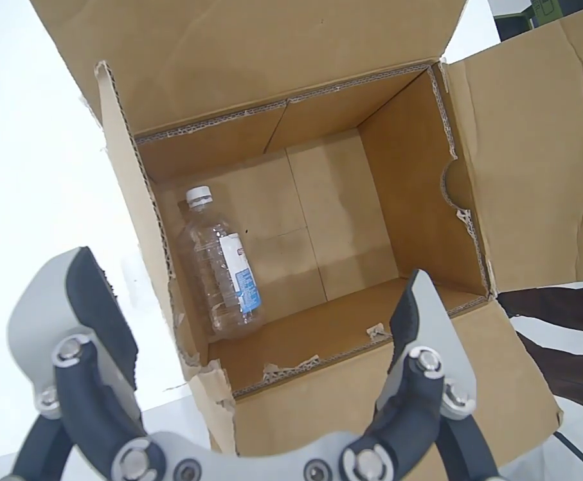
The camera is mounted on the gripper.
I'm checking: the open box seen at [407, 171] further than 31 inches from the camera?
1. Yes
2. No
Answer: 2
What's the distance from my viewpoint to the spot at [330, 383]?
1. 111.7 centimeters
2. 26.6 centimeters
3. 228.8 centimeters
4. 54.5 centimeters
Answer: 2
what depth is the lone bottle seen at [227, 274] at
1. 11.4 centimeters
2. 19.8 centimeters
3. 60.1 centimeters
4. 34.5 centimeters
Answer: 4
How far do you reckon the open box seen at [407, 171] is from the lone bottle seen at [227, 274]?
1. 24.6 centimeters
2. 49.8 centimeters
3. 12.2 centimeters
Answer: 1
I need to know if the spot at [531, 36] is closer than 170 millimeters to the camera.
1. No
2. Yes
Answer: 1
